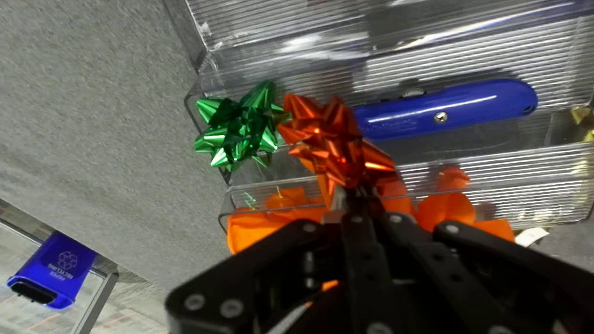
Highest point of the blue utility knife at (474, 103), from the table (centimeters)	5.9
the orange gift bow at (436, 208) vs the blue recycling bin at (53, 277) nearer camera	orange gift bow
